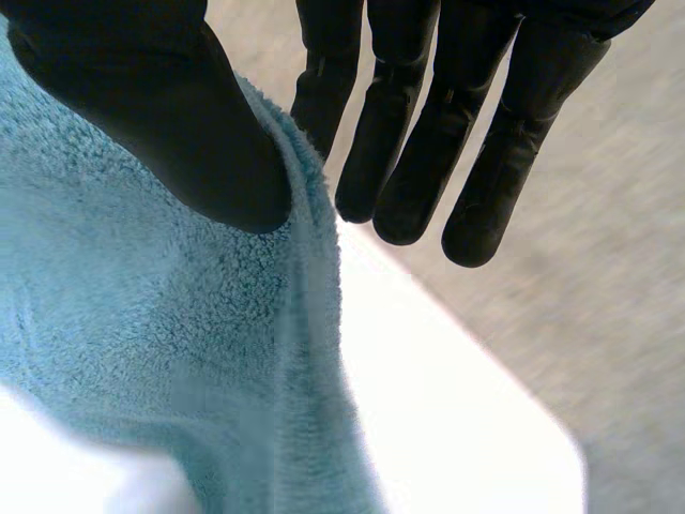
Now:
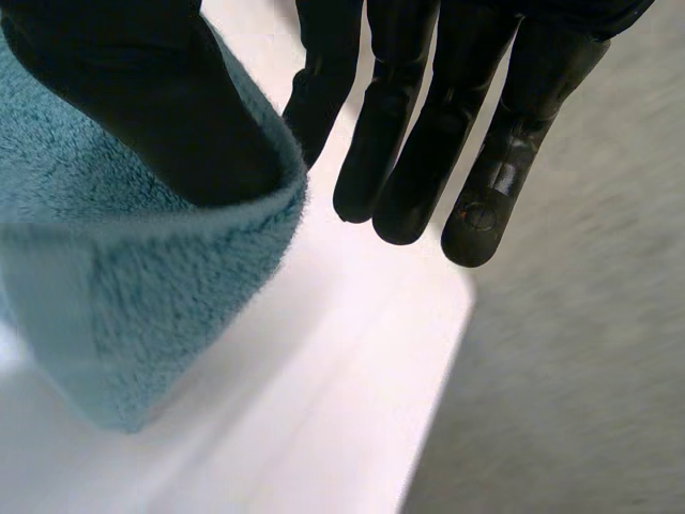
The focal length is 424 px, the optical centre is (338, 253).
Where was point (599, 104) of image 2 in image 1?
[669, 241]
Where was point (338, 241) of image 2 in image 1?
[423, 425]
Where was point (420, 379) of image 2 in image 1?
out of view
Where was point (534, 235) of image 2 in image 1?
[636, 381]
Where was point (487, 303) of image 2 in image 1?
[600, 464]
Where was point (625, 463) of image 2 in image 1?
out of view
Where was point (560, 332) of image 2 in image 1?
out of view
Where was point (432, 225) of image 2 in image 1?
[515, 380]
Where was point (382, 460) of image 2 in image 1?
out of view
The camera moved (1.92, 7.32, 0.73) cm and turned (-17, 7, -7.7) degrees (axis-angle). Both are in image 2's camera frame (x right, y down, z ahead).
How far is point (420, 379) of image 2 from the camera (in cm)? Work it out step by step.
Same point in image 1: out of view, so can't triangulate
Depth ≈ 52.4 cm
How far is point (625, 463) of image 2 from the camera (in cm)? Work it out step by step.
Same point in image 1: out of view, so can't triangulate
Depth ≈ 74.8 cm
